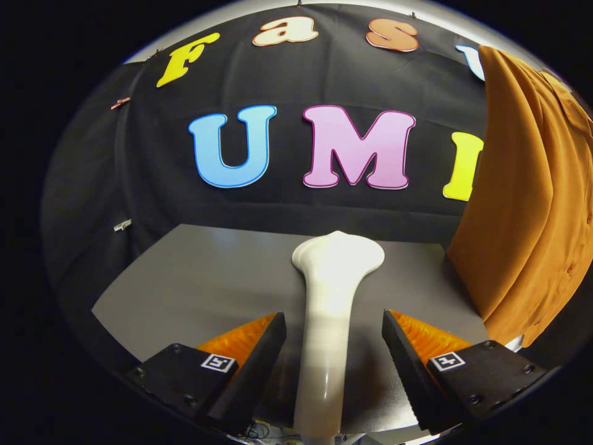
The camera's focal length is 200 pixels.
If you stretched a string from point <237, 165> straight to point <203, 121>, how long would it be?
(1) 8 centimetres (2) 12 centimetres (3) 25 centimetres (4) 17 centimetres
(3)
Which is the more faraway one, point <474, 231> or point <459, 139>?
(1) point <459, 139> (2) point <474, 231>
(1)
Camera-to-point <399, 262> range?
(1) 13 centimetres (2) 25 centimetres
(2)
